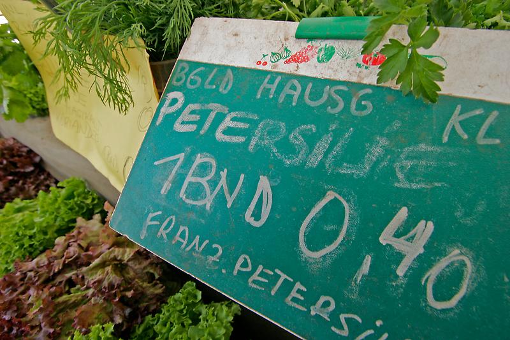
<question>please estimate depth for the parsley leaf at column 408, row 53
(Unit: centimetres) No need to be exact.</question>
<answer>25</answer>
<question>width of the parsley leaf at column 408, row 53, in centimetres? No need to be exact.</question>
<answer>7</answer>
